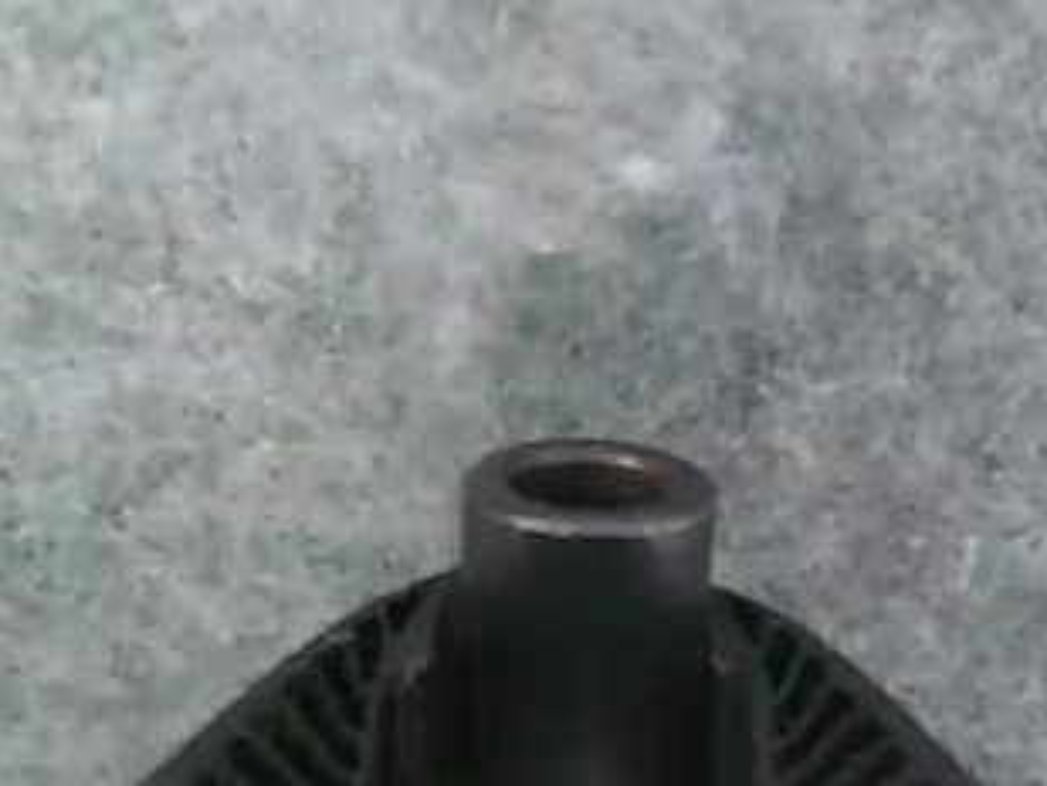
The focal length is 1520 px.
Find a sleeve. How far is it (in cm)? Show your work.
Pixel: (581, 581)
Endpoints: (428, 697), (726, 697)
Apparent size = 726 - 428 = 298 px
Real size ~ 2.2 cm
Depth = focal length * real size / apparent size = 1520 * 2.2 / 298 = 11.2 cm
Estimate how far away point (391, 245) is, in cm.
13.6
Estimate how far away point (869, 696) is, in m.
0.109
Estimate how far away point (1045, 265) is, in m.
0.142
